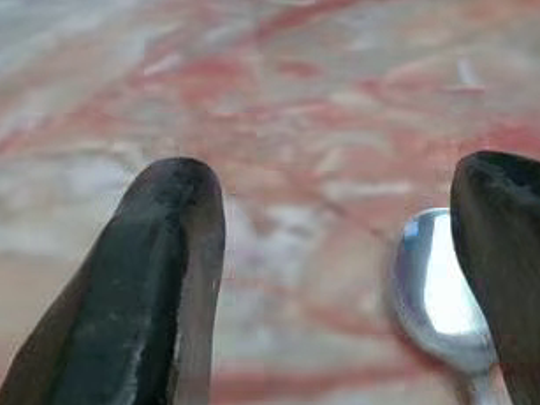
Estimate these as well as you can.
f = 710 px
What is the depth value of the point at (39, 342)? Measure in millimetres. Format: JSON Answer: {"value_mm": 67}
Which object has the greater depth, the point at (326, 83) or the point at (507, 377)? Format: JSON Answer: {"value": "point at (326, 83)"}
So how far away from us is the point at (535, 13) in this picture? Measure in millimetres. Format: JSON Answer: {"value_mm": 433}
